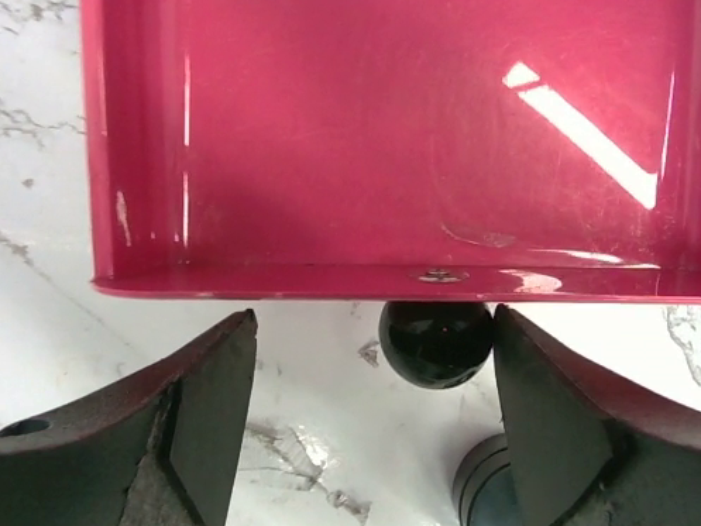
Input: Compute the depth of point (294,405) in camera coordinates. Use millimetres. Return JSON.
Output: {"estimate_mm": 217}
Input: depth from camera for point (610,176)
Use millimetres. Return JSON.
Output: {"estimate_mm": 160}
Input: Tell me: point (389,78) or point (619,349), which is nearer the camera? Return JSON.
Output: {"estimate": "point (389,78)"}
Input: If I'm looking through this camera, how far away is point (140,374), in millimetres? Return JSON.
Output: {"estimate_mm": 102}
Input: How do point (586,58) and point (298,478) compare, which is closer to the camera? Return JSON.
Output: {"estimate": "point (586,58)"}
